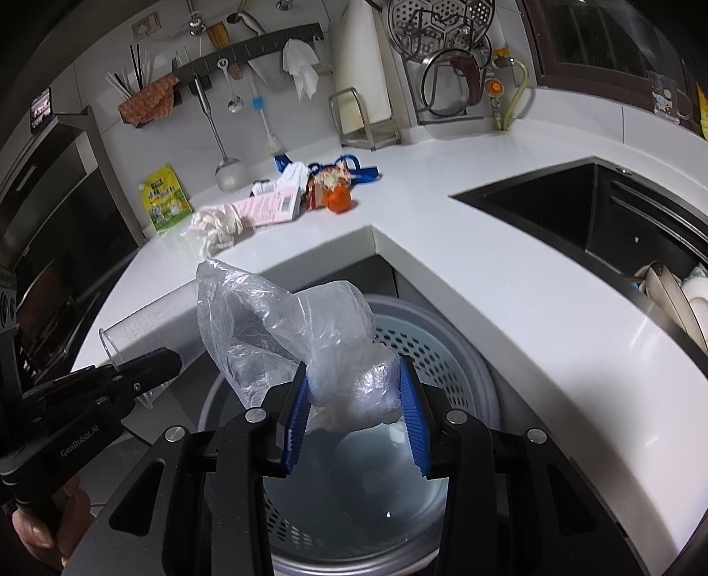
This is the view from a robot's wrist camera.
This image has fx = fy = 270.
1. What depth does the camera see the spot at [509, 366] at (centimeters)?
around 13.8 cm
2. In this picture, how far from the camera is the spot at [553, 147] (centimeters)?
around 39.1 cm
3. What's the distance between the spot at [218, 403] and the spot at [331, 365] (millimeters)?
around 210 mm
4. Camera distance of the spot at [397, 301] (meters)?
around 0.265 m
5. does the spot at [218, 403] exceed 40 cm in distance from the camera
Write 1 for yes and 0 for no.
0
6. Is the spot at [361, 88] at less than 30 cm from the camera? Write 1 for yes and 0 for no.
0
